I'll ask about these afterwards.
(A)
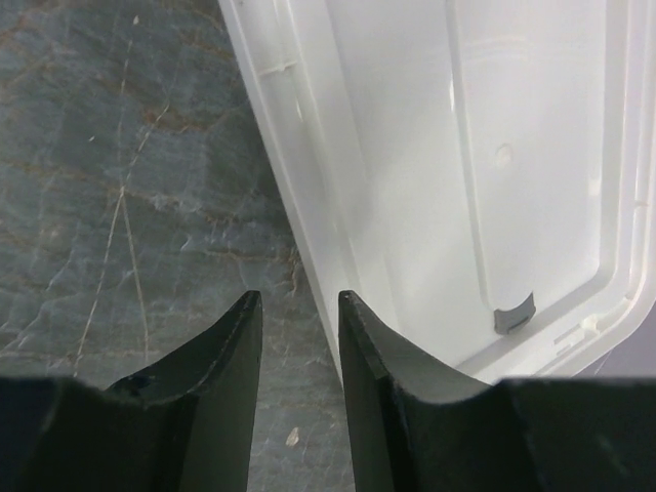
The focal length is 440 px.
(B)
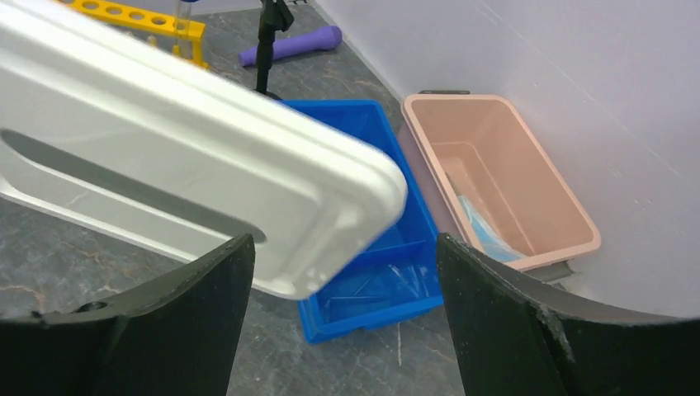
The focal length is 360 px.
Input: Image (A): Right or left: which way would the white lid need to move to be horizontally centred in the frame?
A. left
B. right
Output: A
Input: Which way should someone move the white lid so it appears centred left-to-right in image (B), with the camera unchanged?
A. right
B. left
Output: A
